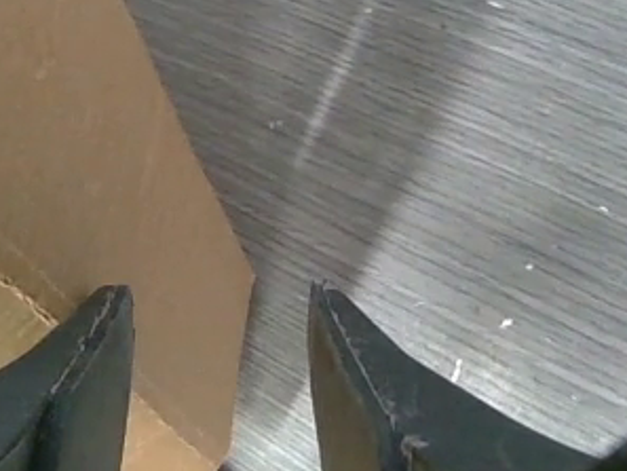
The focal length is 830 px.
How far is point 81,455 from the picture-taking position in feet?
0.318

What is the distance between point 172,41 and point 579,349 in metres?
0.162

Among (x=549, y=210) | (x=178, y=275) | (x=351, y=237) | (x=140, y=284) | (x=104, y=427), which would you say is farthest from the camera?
(x=351, y=237)

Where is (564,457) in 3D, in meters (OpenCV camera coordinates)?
(0.022, 0.019, 0.076)

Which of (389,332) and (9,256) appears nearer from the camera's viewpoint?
(9,256)

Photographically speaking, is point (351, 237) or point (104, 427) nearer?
point (104, 427)

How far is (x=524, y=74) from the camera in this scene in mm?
237

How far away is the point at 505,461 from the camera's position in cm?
7.4

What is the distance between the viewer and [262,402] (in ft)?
0.899

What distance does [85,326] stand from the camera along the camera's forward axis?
0.119m

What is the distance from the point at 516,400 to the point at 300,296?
7.1 centimetres

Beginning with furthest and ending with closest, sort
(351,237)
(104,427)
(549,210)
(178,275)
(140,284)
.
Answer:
(351,237) → (549,210) → (178,275) → (140,284) → (104,427)

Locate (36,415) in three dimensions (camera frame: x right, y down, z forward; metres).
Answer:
(-0.029, 0.019, 0.086)

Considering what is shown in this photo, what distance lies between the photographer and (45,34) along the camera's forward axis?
13.1 centimetres

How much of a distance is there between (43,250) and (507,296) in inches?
5.90

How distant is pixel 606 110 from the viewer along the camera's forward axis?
23.0cm

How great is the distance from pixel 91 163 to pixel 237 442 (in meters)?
0.155

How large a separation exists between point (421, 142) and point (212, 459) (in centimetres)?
10.9

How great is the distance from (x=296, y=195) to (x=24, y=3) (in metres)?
0.149

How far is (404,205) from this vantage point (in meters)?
0.252

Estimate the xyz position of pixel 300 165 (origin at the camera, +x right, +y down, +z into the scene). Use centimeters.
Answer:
(-0.4, -2.2, 26.5)

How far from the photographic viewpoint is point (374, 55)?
25.4cm

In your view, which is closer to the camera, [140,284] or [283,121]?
[140,284]
